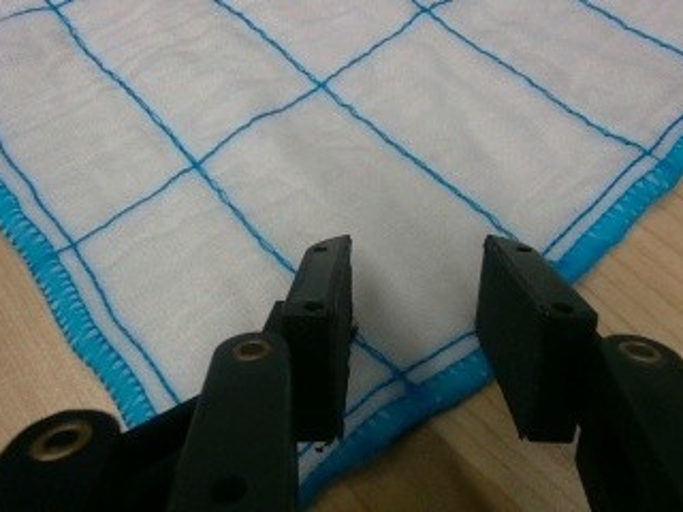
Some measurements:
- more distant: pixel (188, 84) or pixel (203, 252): Pixel (188, 84)
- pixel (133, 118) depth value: 0.15 m
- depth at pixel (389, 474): 0.10 m
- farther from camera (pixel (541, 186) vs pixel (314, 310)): Pixel (541, 186)
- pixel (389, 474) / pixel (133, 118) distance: 0.13 m
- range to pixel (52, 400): 0.11 m
